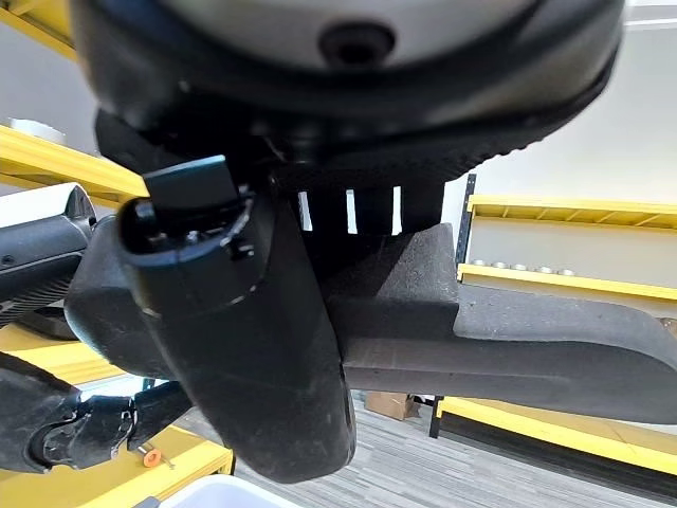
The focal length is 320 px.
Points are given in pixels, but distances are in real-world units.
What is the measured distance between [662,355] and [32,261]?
0.955ft

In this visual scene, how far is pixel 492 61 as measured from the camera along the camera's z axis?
39 millimetres

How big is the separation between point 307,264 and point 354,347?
4.6 cm

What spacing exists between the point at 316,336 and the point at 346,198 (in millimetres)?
44

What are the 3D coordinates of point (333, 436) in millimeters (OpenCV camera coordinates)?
(-2, 50, 94)

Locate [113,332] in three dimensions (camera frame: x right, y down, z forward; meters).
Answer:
(-0.075, 0.023, 0.106)

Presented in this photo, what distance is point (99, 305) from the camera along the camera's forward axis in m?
0.097

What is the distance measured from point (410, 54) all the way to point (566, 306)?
0.113 metres

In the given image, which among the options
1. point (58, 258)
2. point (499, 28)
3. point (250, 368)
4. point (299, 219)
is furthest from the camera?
point (58, 258)

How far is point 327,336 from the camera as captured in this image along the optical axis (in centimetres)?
7.1

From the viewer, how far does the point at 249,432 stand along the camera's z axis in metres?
0.079

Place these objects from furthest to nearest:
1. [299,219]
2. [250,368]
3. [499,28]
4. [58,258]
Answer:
[58,258] > [299,219] > [250,368] > [499,28]

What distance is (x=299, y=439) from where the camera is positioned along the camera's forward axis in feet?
0.284

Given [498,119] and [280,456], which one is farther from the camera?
[280,456]

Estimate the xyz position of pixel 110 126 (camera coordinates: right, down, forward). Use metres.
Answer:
(-0.043, -0.026, 0.061)

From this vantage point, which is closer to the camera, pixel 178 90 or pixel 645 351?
pixel 178 90

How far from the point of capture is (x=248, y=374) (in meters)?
0.060

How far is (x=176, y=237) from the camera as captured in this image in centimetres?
6.0

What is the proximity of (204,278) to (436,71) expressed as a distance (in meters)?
0.047

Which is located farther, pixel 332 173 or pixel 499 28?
pixel 332 173

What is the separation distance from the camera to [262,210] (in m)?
0.060

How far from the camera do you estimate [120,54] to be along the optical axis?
46 mm
